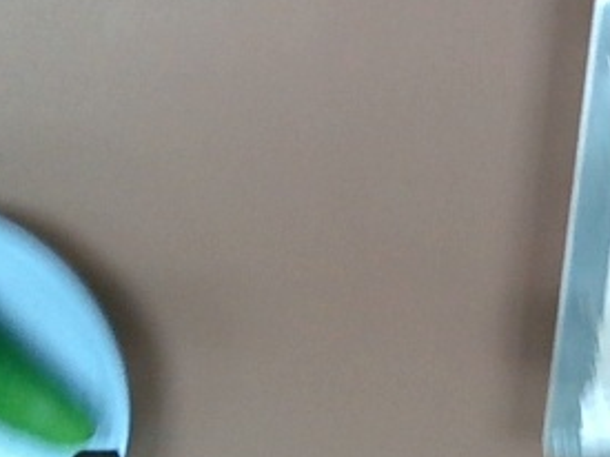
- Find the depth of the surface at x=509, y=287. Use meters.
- approximately 0.459 m
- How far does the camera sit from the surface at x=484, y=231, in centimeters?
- approximately 45.4 cm
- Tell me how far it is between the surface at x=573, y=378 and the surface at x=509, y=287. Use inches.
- approximately 2.3 in
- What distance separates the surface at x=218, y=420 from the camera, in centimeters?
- approximately 50.7 cm
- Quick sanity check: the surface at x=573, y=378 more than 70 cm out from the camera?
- nope
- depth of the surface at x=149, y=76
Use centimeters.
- approximately 46.5 cm
